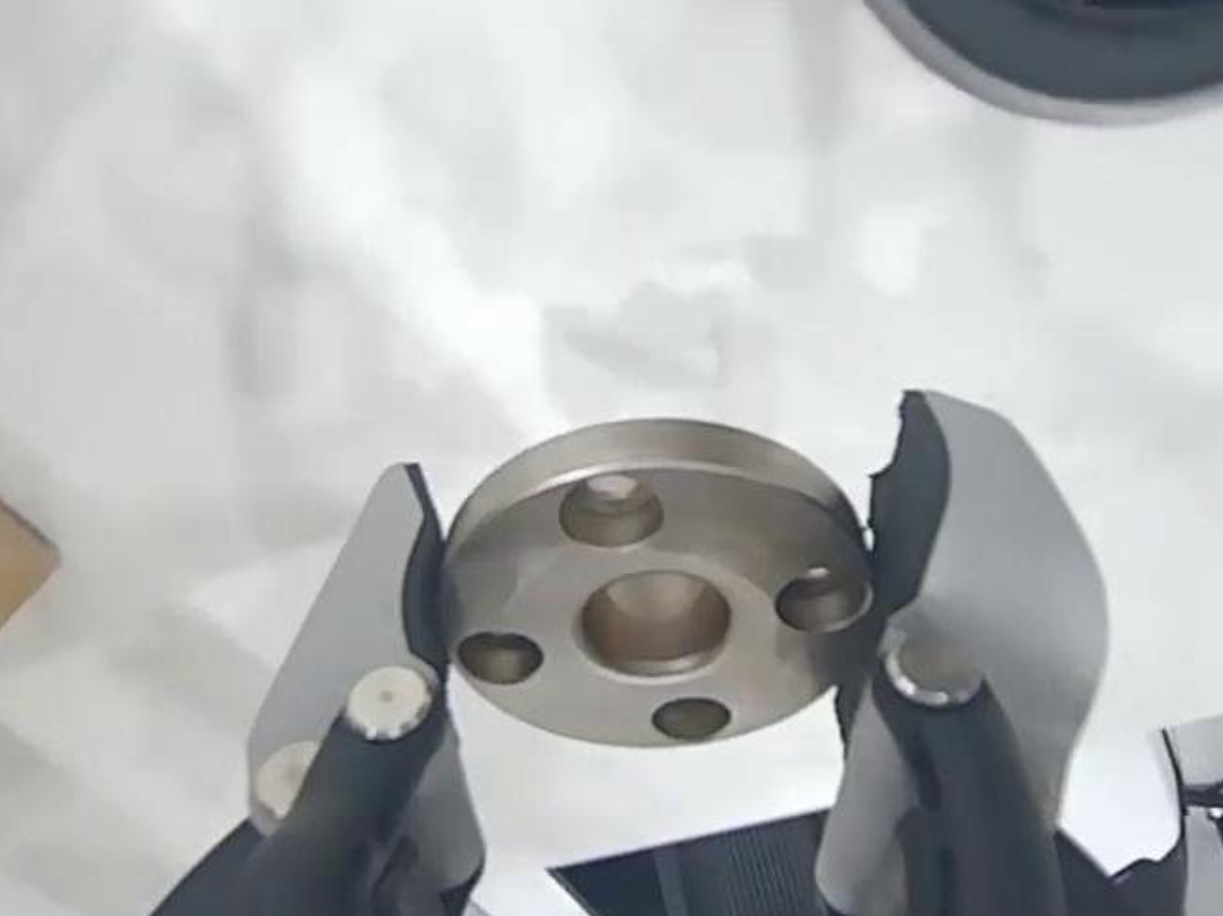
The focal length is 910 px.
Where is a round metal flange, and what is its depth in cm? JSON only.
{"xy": [646, 585], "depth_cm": 11.9}
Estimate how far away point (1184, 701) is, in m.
0.207
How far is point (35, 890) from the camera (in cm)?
35.9
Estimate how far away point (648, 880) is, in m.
0.751
